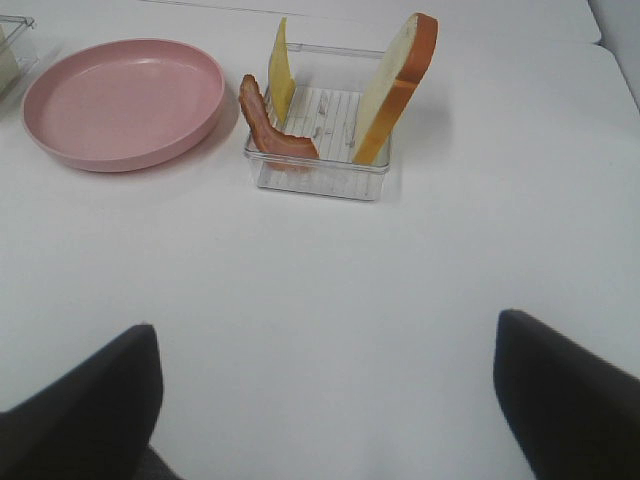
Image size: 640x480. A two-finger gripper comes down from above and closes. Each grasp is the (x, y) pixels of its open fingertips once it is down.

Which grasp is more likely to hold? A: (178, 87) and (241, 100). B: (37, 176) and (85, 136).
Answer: B

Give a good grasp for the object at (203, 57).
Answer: [[171, 113], [237, 128]]

